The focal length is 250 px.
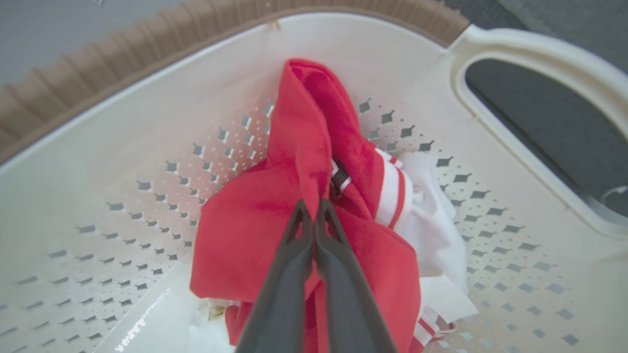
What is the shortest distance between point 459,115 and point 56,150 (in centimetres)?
13.5

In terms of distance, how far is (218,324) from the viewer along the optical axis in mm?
155

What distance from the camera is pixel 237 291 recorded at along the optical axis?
0.116 meters

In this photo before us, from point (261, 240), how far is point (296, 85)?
69 mm

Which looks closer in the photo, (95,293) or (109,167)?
(109,167)

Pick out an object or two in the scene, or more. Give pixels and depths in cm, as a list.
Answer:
- handle [554, 55]: 7.7 cm
- red clothing [247, 239]: 11.6 cm

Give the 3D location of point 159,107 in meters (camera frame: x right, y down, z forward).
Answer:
(-0.043, -0.020, 0.071)

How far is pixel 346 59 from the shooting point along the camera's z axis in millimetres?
101

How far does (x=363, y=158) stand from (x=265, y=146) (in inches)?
2.00

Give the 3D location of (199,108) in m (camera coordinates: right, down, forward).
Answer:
(-0.037, -0.022, 0.082)

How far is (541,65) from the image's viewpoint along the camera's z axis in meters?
0.080

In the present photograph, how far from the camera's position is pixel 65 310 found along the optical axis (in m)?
0.096

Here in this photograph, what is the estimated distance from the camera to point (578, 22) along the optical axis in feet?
0.463

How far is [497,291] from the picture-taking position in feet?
0.469

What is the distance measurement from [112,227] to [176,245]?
5.3 cm

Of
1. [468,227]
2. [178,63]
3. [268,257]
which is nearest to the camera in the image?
[178,63]

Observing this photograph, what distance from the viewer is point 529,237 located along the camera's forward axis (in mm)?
117

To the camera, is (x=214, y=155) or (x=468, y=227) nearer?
(x=214, y=155)
